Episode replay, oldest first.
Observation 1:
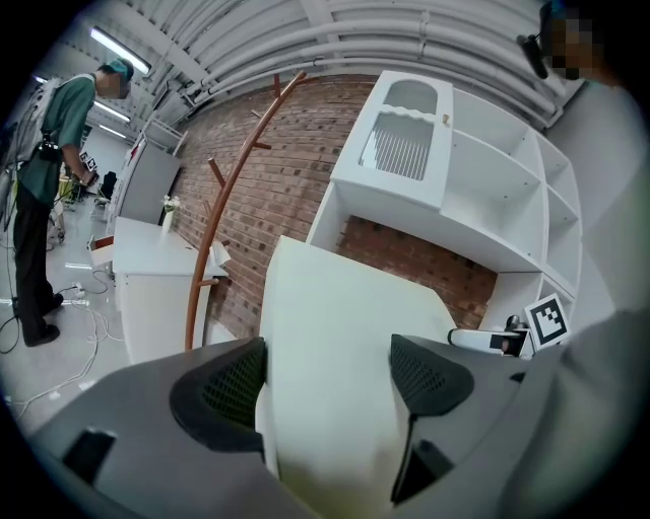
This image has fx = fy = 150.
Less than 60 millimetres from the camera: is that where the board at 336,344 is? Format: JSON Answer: {"value": false}
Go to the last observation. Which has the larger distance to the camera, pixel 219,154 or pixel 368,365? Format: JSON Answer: {"value": "pixel 219,154"}
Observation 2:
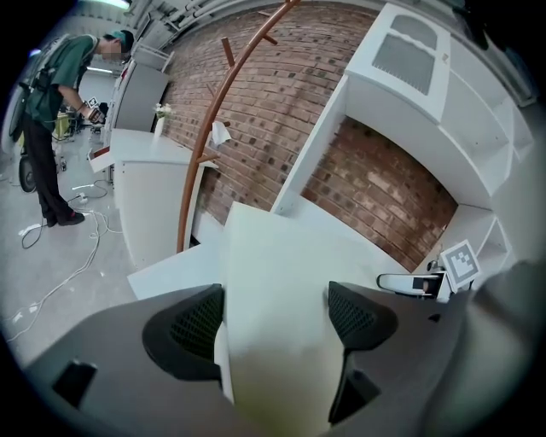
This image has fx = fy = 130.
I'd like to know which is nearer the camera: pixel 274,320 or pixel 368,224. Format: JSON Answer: {"value": "pixel 274,320"}
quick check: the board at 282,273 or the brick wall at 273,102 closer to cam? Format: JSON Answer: {"value": "board"}
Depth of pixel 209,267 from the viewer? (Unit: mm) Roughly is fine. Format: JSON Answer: {"value_mm": 172}
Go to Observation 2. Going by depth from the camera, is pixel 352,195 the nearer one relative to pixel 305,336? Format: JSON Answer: {"value": false}
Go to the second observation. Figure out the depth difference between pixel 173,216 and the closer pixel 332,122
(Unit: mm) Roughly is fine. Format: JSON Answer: {"value_mm": 333}
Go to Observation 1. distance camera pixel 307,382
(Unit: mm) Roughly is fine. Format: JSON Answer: {"value_mm": 63}
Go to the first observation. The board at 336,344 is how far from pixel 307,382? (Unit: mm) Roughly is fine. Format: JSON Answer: {"value_mm": 30}
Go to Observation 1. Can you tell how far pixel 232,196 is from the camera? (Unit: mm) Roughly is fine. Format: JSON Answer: {"value_mm": 935}
